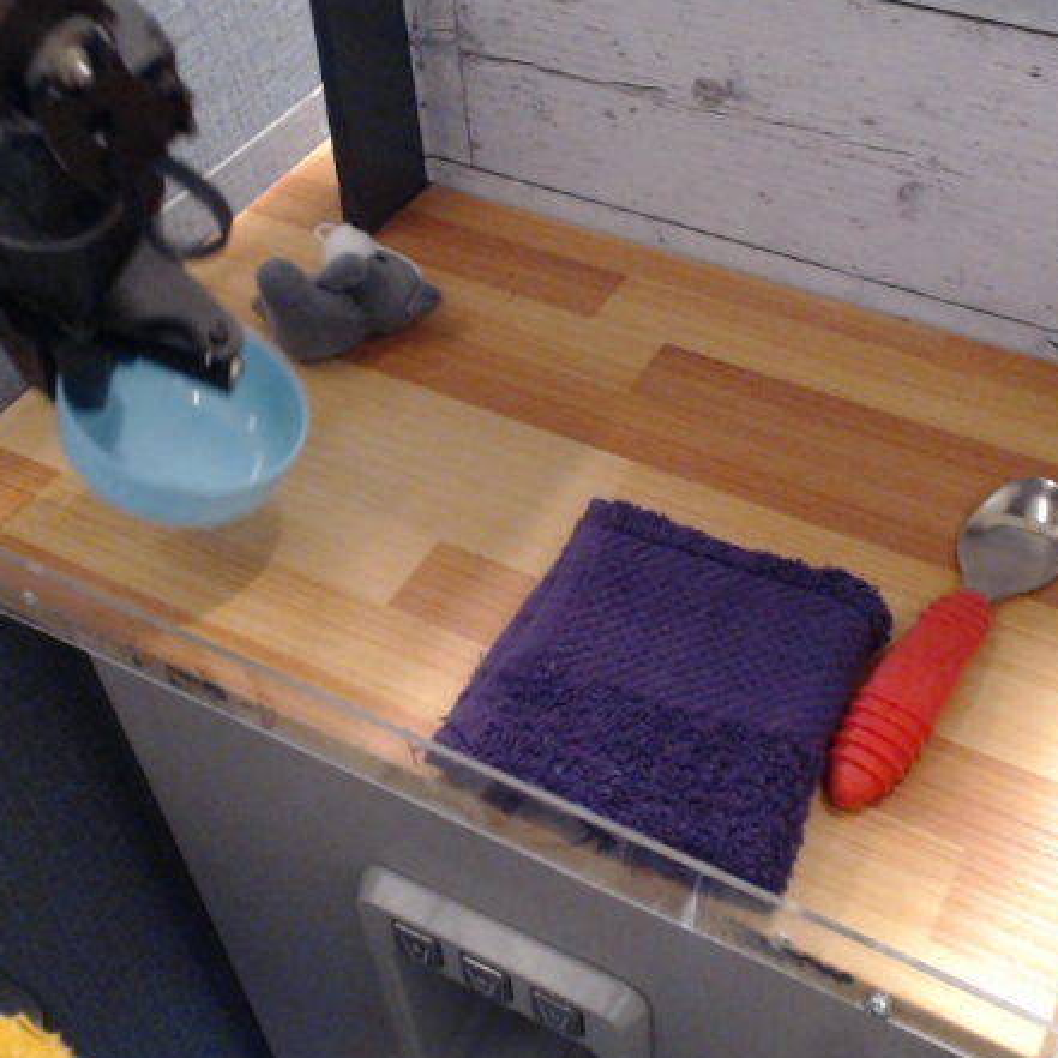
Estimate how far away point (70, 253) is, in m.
0.364
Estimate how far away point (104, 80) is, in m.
0.309
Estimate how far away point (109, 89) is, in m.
0.313
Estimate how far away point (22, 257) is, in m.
0.375
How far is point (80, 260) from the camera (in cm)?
36.8
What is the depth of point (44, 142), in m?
0.323
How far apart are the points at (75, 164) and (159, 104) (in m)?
0.027
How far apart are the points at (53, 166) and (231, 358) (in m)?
0.095
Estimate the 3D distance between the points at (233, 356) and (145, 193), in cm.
5.1
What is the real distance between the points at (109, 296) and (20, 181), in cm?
6.4
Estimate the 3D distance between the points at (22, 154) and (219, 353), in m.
0.097
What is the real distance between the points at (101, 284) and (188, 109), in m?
0.063
